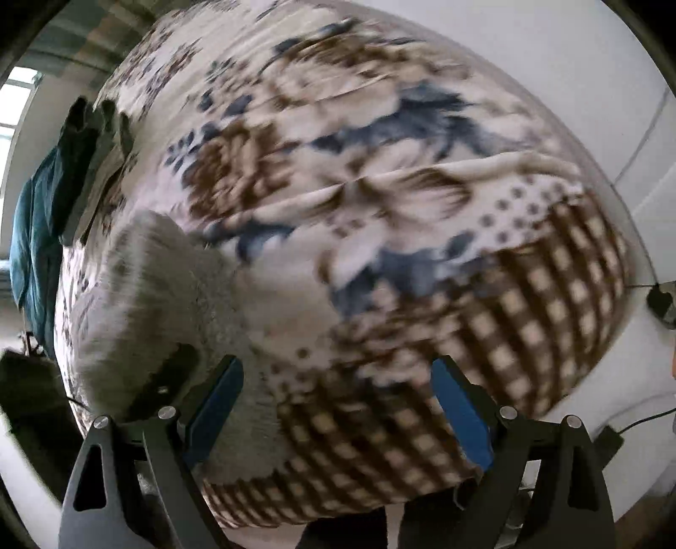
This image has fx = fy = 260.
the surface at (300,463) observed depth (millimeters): 212
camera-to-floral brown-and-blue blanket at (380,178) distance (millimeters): 194
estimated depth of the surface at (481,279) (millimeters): 172
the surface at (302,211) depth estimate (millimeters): 215
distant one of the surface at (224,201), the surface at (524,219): surface at (224,201)
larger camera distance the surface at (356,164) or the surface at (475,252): surface at (356,164)
